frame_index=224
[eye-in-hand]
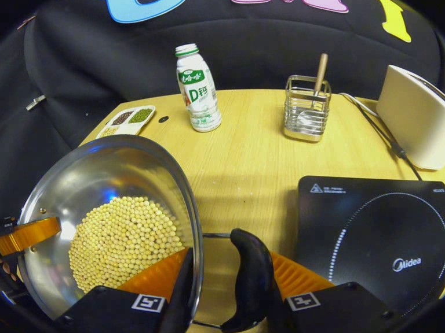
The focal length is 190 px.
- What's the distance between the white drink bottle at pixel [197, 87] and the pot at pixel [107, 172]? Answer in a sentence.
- The Euclidean distance from the white drink bottle at pixel [197, 87] to the pot at pixel [107, 172] measures 22.7 centimeters.
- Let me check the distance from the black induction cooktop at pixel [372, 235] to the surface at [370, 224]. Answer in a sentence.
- Measured point to point, the black induction cooktop at pixel [372, 235] and the surface at [370, 224] are 1.5 centimeters apart.
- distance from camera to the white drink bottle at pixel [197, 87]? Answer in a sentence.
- Relative to the camera, the white drink bottle at pixel [197, 87] sits at a depth of 31.4 centimeters.
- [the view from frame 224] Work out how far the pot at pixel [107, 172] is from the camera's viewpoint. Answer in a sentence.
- From where the picture was taken, the pot at pixel [107, 172] is about 20.0 centimeters away.
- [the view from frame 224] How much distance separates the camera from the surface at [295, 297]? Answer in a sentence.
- The surface at [295, 297] appears at a camera distance of 6.0 centimeters.
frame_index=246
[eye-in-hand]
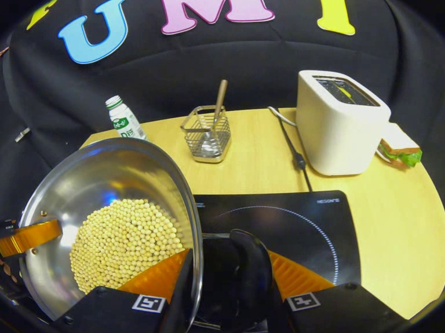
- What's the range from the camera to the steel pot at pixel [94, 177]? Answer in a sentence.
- The steel pot at pixel [94, 177] has a depth from the camera of 20.2 centimeters.
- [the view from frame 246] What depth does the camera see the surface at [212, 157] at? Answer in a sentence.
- The range from the camera to the surface at [212, 157] is 40.7 centimeters.
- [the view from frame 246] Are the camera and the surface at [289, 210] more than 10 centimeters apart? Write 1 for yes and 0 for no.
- 1
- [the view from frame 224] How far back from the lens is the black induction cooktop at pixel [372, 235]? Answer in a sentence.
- The distance from the camera to the black induction cooktop at pixel [372, 235] comes out to 13.7 centimeters.
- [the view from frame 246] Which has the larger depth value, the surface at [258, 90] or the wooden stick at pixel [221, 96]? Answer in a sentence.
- In terms of distance to the camera, between the surface at [258, 90] and the wooden stick at pixel [221, 96] the larger belongs to the surface at [258, 90].
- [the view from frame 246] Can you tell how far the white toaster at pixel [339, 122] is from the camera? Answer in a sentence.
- The white toaster at pixel [339, 122] sits 23.1 centimeters from the camera.
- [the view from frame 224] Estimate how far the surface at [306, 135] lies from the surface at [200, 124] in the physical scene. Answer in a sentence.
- Measured in 3D, the distance from the surface at [200, 124] to the surface at [306, 135] is 21.2 centimeters.
